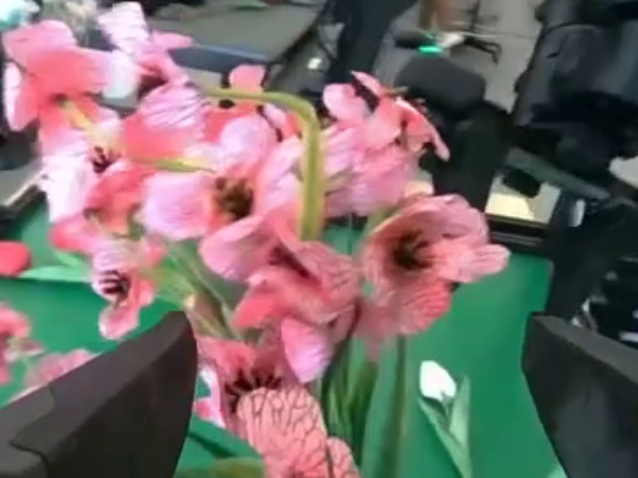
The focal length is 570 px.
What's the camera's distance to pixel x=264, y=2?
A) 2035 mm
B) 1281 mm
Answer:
B
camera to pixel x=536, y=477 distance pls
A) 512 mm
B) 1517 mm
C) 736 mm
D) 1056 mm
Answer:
A
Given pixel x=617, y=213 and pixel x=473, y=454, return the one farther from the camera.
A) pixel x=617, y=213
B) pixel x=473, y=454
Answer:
B
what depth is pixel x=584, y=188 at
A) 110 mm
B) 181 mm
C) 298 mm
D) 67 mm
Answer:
C
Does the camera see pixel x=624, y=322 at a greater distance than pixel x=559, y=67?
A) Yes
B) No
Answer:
A
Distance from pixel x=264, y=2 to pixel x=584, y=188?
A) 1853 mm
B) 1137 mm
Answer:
B
